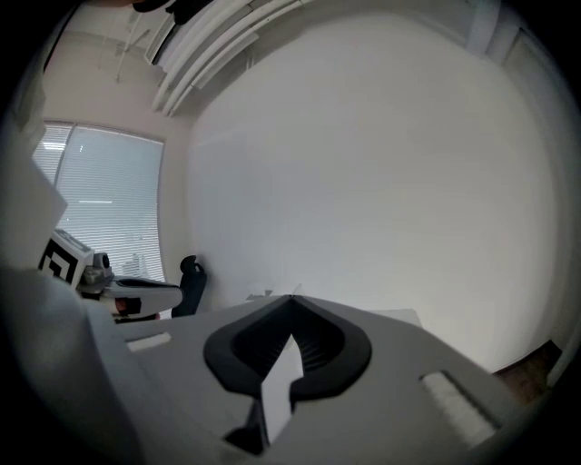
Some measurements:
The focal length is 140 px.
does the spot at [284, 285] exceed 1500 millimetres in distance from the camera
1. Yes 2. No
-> 2. No
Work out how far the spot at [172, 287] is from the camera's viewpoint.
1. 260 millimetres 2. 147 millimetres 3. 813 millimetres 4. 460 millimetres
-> 2. 147 millimetres
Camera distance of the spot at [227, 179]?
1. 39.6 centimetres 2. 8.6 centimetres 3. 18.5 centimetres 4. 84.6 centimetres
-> 4. 84.6 centimetres
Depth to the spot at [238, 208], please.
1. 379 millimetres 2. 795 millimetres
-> 2. 795 millimetres
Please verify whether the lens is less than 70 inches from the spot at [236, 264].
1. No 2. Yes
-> 2. Yes
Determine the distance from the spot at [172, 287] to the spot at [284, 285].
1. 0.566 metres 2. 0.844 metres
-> 1. 0.566 metres
